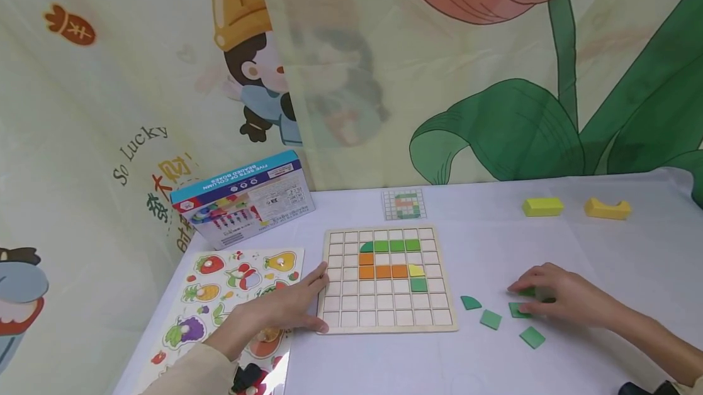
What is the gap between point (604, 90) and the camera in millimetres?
492

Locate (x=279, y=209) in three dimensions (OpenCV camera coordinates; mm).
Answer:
(-145, 28, 598)

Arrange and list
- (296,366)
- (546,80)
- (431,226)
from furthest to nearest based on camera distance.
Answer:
(431,226) → (546,80) → (296,366)

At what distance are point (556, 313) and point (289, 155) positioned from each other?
0.49 metres

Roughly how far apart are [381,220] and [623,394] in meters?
0.43

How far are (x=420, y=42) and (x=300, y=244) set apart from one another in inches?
17.04

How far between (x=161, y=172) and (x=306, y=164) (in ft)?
1.10

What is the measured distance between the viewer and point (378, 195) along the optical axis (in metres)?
0.66

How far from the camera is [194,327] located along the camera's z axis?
1.577 ft

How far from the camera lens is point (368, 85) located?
0.49m

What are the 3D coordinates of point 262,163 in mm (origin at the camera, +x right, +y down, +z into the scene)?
(-156, -66, 528)

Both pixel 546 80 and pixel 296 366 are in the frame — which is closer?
pixel 296 366

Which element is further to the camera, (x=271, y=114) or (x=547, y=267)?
(x=271, y=114)

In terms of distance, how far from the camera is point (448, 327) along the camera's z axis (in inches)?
17.50

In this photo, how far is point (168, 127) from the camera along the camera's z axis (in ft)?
2.03

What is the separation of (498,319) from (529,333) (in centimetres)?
4.4

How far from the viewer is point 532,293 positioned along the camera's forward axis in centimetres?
46.8

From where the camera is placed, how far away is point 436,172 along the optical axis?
640 millimetres

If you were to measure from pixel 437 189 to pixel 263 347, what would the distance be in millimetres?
478

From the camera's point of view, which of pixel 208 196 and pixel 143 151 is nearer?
pixel 208 196

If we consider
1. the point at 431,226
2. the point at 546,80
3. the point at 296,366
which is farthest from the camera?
the point at 431,226

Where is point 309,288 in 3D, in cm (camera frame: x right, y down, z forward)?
(-6.5, 15.7, 45.4)

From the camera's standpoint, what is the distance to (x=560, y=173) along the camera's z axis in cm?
63.5
